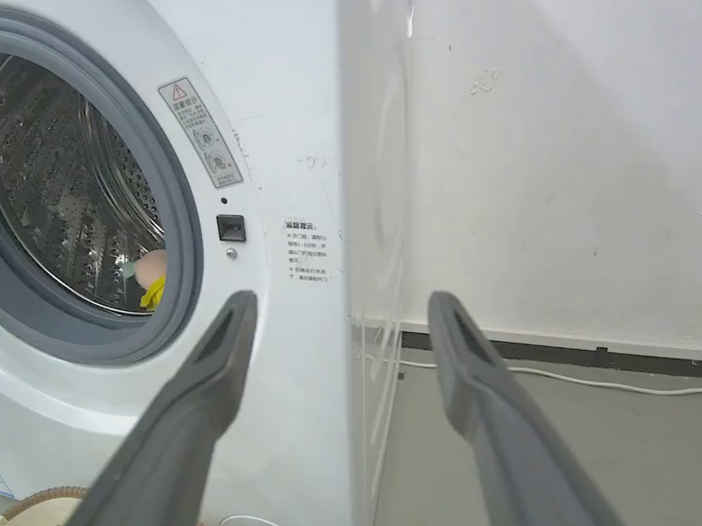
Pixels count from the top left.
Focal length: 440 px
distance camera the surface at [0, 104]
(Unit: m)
0.477

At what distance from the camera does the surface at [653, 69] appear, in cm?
67.3

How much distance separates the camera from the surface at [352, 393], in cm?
37.3

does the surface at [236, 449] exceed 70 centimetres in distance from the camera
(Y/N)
N

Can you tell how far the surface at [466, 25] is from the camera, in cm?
70.5

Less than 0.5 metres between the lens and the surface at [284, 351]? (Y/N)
Y

